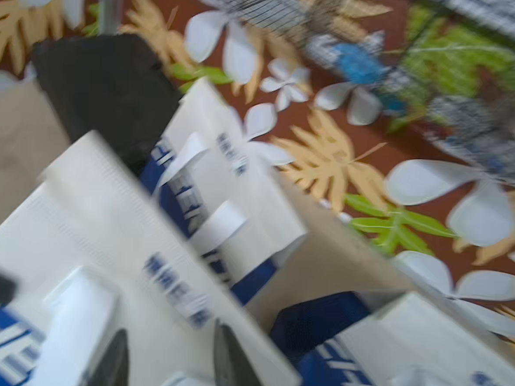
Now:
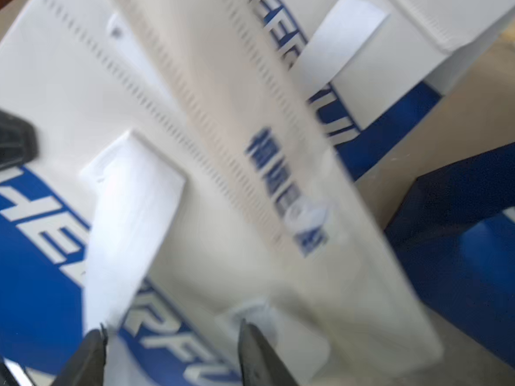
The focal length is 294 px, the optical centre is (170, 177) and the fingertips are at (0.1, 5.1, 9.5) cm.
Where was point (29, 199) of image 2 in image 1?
out of view
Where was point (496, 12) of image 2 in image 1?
[292, 238]
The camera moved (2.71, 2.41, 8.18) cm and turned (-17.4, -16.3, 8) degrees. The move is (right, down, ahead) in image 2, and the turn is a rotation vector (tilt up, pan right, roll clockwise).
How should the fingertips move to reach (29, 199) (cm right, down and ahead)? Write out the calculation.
In image 1: out of view, so can't triangulate
Estimated depth ≈ 11.9 cm
Right of the camera = (x - centre x) × depth / focal length = (29 - 170) × 11.9 / 294 = -5.7 cm
Down from the camera = (y - centre y) × depth / focal length = (199 - 177) × 11.9 / 294 = 0.9 cm
Offset = (right, down, depth) - fingertips = (-5.7, 0.9, 11.9) - (0.1, 5.1, 9.5) = (-5.8, -4.2, 2.4) cm
If I closed now, would that point be between the fingertips? no
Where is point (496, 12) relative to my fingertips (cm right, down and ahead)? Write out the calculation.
In image 1: (292, 238)
Lens distortion: small, but non-square pixels can throw off triangulation
Estimated depth ≈ 12.0 cm
Right of the camera ≈ 13.3 cm
Down from the camera ≈ -6.3 cm
Offset = (right, down, depth) - fingertips = (13.3, -6.3, 12.0) - (0.1, 5.1, 9.5) = (13.2, -11.4, 2.5) cm
If I closed now, would that point be between the fingertips? no
